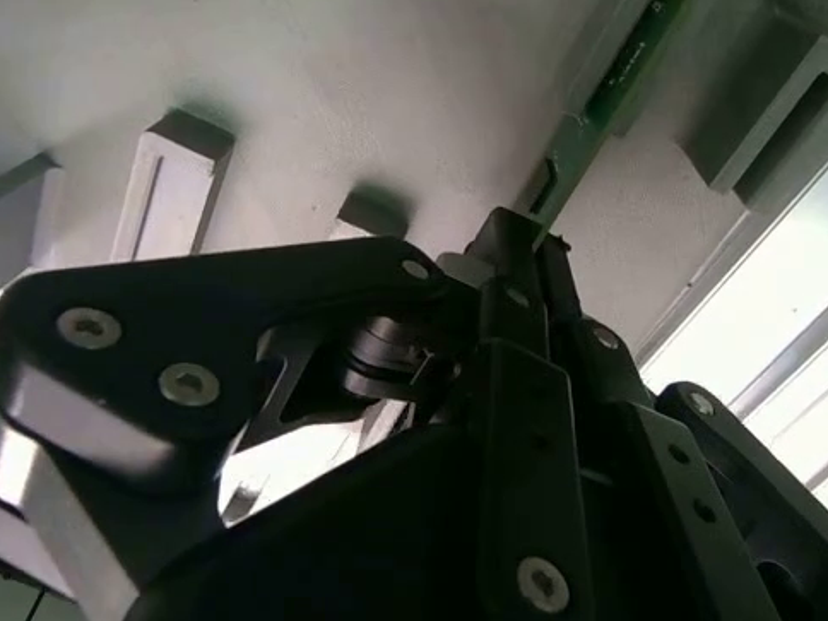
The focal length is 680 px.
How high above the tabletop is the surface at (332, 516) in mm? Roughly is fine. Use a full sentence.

Measured up from the tabletop, the surface at (332, 516) is at 110 millimeters.

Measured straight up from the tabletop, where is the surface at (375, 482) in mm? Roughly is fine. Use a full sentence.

The surface at (375, 482) is 103 millimeters above the tabletop.

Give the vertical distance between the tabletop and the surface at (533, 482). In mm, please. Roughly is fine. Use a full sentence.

Relative to the tabletop, the height of the surface at (533, 482) is 102 millimeters.

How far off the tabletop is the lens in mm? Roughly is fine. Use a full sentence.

The lens's height over the tabletop is 155 millimeters.

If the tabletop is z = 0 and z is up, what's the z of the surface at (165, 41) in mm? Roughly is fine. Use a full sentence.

The surface at (165, 41) is 0 millimeters above the tabletop.

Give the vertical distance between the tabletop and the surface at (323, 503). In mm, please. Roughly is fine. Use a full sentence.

Measured up from the tabletop, the surface at (323, 503) is at 108 millimeters.

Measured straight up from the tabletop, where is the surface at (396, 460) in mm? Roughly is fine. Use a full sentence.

Relative to the tabletop, the height of the surface at (396, 460) is 99 millimeters.

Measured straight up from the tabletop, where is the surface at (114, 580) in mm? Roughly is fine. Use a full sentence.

The surface at (114, 580) is 118 millimeters above the tabletop.

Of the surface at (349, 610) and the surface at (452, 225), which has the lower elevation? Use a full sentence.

The one that's lower is the surface at (452, 225).

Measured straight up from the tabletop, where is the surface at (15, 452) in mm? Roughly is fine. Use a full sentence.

Measured up from the tabletop, the surface at (15, 452) is at 107 millimeters.

